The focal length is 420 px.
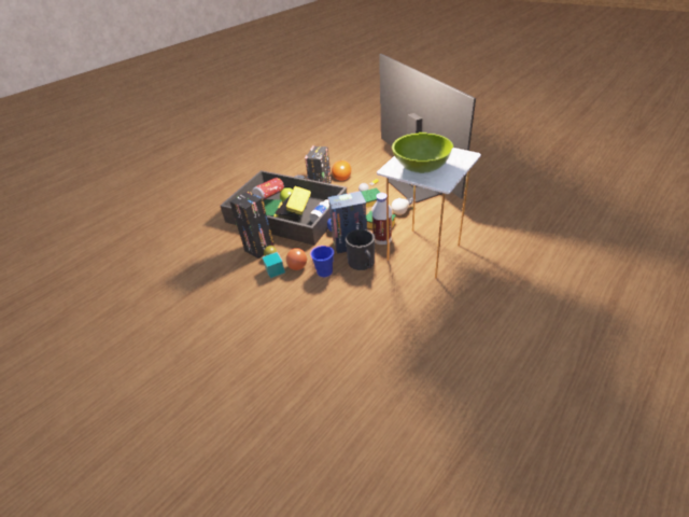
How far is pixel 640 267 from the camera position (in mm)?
1228

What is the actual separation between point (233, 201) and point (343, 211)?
33.9cm

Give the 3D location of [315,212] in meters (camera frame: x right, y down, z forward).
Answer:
(-0.099, -0.159, 1.472)

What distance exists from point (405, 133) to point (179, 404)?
1.180 metres

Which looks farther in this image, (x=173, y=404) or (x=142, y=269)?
(x=142, y=269)

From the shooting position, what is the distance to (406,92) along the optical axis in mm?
1484

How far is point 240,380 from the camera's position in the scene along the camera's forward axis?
1.042 m

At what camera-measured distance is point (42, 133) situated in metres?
2.330

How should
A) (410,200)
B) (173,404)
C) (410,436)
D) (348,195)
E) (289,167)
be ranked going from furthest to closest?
(289,167) > (410,200) > (348,195) > (173,404) > (410,436)

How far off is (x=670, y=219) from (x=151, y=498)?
1665 millimetres

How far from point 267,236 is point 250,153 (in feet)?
2.427

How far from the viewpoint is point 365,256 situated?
1273 millimetres

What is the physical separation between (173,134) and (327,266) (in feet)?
4.629

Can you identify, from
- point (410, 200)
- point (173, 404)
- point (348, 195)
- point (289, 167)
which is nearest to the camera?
point (173, 404)

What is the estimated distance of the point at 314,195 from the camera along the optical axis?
63.85 inches

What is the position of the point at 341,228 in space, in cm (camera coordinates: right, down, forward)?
(-0.8, -9.2, 131.3)

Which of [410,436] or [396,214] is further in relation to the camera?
[396,214]

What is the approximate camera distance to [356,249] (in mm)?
1253

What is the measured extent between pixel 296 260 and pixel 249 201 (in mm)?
227

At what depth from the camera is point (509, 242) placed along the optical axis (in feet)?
4.438

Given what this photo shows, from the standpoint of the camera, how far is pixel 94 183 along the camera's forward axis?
72.92 inches

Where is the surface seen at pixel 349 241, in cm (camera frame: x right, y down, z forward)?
(1.5, -5.2, 131.5)

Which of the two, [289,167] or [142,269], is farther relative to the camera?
[289,167]
